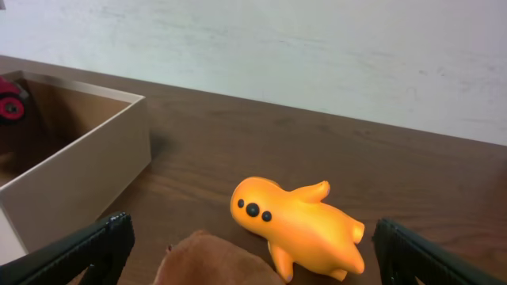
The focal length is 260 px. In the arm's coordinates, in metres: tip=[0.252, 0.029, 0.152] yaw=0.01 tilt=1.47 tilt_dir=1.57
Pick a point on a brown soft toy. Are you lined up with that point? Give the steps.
Brown soft toy: pixel (204, 261)
Spot straight below the gripper: below the picture
Gap right in the picture ≈ -0.027 m
Gap up in the picture ≈ 0.056 m
Picture right, in the arm's axes = (cos(yaw), sin(yaw)) = (cos(0.01), sin(0.01)) = (1.000, 0.010)
Picture up, in the arm's axes = (-sin(yaw), cos(yaw)) = (-0.010, 1.000)
Move = gap right × picture right + gap up × picture up = -0.027 × (1.000, 0.010) + 0.056 × (-0.010, 1.000) = (-0.028, 0.056) m
Target = tip + move = (0.252, 0.029) + (-0.028, 0.056) = (0.224, 0.085) m
Length of the move = √((-0.028)² + 0.056²) = 0.063 m
Lined up (within 0.02 m)? 0.063 ≥ 0.02, so no
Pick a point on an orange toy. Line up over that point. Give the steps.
Orange toy: pixel (310, 232)
Spot straight below the gripper: below the picture
Gap right in the picture ≈ 0.064 m
Gap up in the picture ≈ 0.097 m
Picture right, in the arm's axes = (cos(yaw), sin(yaw)) = (cos(0.01), sin(0.01)) = (1.000, 0.010)
Picture up, in the arm's axes = (-sin(yaw), cos(yaw)) = (-0.010, 1.000)
Move = gap right × picture right + gap up × picture up = 0.064 × (1.000, 0.010) + 0.097 × (-0.010, 1.000) = (0.063, 0.098) m
Target = tip + move = (0.252, 0.029) + (0.063, 0.098) = (0.315, 0.127) m
Length of the move = √(0.063² + 0.098²) = 0.117 m
Lined up to begin with (within 0.02 m)? 0.117 ≥ 0.02, so no
